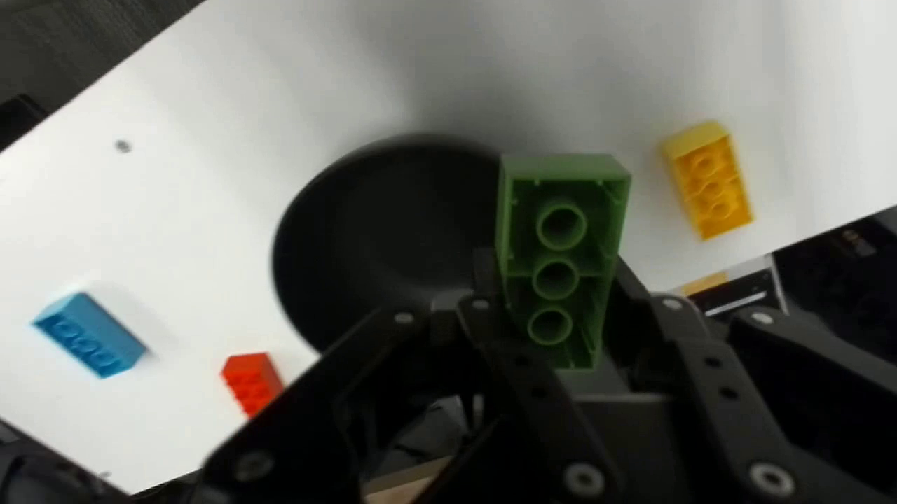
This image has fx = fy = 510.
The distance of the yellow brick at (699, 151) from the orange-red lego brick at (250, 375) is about 13.4 inches.
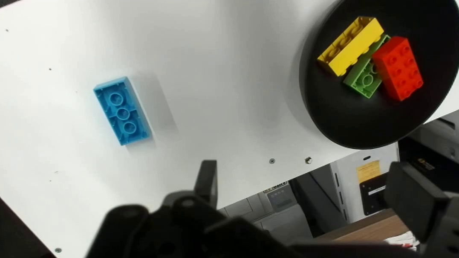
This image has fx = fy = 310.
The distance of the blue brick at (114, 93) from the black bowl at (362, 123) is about 11.1 inches.
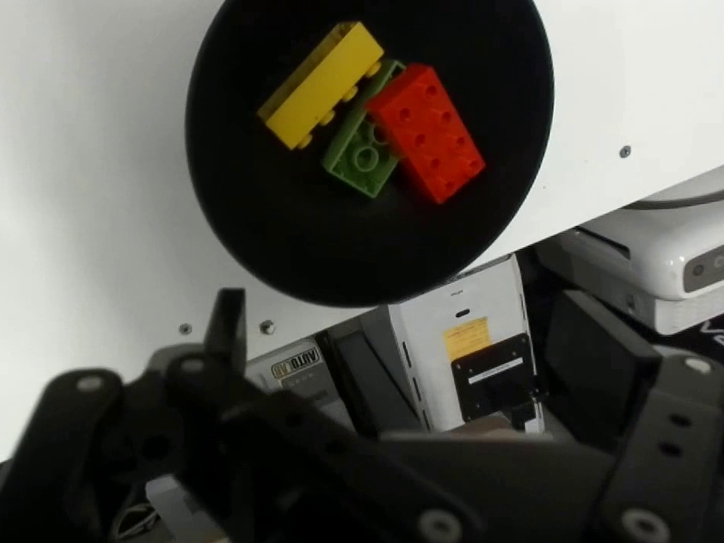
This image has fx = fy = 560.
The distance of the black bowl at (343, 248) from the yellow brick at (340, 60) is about 3.8 inches.
